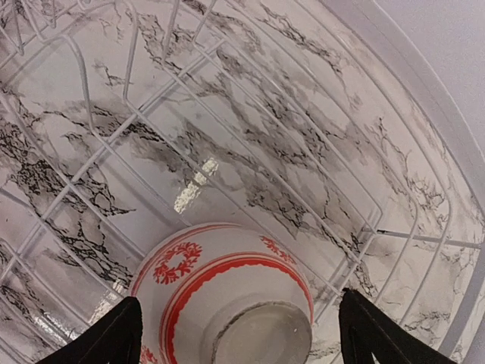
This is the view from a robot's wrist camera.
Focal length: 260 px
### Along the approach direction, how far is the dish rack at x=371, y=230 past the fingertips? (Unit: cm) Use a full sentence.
The forward offset of the dish rack from the gripper's fingertips along the tool axis is 11 cm.

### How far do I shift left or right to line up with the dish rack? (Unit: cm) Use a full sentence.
The sideways correction needed to align the end effector with the dish rack is 12 cm right.

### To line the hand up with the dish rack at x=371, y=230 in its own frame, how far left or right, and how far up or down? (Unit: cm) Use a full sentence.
The alignment correction needed for the dish rack at x=371, y=230 in the gripper's frame is 12 cm right and 5 cm down.

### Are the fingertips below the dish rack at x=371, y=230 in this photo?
Yes.

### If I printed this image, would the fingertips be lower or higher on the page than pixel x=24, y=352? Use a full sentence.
In the image, the fingertips appear higher than pixel x=24, y=352.

